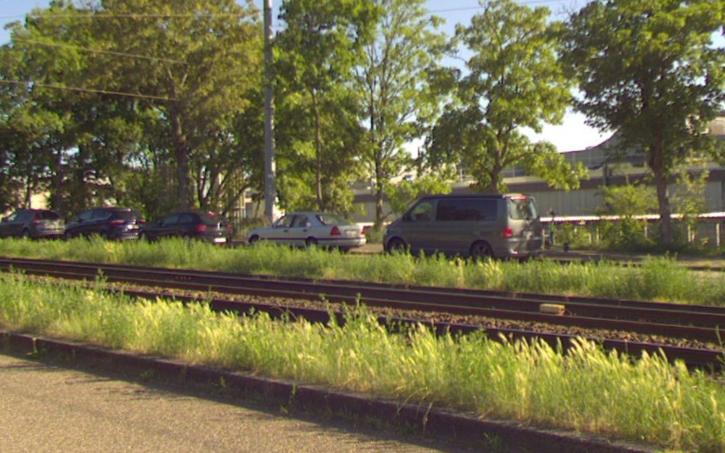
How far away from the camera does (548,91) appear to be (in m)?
32.7

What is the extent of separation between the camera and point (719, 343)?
31.4ft

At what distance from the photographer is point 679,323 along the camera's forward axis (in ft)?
37.1

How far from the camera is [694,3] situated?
2592cm

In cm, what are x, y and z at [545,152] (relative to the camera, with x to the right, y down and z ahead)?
(729, -286, 3445)

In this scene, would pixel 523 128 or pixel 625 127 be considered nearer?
pixel 625 127

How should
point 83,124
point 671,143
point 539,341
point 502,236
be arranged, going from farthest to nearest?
point 83,124, point 671,143, point 502,236, point 539,341

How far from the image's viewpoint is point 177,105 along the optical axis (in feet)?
136

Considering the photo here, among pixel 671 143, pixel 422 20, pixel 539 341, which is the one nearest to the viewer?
pixel 539 341

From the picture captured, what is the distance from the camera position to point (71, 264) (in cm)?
2286

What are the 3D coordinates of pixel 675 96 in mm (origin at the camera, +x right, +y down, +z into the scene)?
(9049, -3656, 24917)

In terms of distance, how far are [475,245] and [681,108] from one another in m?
7.36

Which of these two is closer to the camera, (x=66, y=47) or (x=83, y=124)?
(x=66, y=47)

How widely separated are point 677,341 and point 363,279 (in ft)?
25.5

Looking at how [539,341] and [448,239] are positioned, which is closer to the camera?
[539,341]

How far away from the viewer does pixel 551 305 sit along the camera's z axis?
12.6 meters

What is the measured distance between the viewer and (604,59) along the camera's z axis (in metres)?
23.9

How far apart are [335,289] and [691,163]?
17545 mm

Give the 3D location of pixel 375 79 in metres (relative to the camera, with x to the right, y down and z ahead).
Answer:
(0.62, -6.72, 40.64)

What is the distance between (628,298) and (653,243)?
14.6 m

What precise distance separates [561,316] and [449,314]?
153 centimetres

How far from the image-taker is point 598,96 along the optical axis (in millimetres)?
24993

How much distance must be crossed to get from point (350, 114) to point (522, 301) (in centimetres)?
2245
